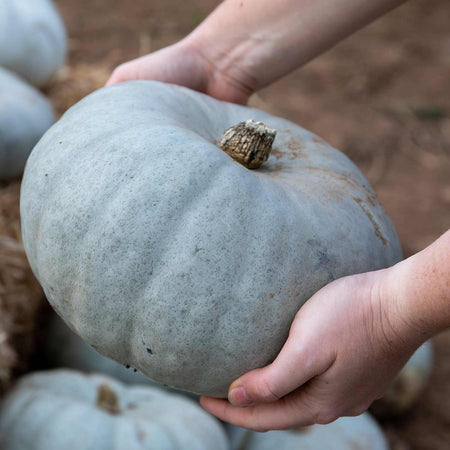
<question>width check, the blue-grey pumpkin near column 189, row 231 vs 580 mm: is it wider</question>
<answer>no</answer>
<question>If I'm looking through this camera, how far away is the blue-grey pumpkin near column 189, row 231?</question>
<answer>641 mm</answer>
